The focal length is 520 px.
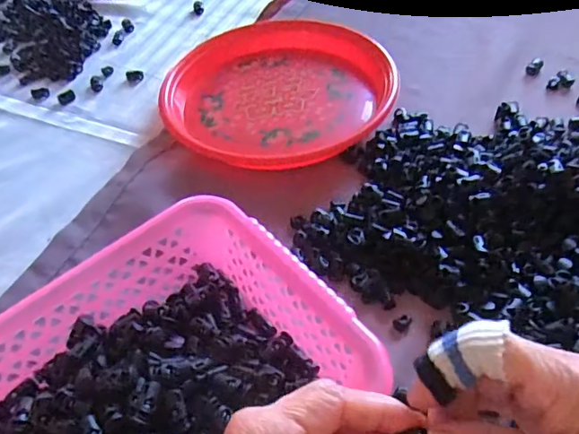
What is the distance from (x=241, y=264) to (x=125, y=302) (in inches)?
3.80

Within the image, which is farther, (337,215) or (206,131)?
(206,131)

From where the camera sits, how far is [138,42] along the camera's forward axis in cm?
69.6

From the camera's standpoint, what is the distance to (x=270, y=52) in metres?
0.645

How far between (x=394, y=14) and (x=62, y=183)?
47.8 centimetres

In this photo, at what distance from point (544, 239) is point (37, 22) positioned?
690mm

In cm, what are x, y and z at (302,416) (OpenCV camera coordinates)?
(0.5, 8.4, 21.7)

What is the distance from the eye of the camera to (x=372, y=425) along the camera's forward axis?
8.82 inches

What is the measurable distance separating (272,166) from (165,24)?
0.329 meters

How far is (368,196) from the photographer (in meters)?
0.469

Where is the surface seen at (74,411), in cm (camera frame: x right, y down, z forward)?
(-13.9, 12.6, 33.5)

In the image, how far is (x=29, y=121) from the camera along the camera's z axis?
0.607 meters

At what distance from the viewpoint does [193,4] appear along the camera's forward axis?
0.746 m

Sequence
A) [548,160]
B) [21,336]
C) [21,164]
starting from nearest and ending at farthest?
[21,336] < [548,160] < [21,164]

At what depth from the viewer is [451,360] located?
0.216 m

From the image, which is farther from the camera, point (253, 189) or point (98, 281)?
point (253, 189)

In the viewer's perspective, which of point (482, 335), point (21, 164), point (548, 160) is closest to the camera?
point (482, 335)

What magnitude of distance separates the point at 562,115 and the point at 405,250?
0.880 feet

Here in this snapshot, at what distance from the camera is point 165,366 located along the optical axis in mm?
351

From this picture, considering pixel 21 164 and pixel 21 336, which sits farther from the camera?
pixel 21 164

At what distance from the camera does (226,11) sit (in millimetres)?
734

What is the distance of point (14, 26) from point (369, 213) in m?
0.590

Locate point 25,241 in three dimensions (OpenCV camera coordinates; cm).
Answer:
(-25.3, 2.4, 49.5)
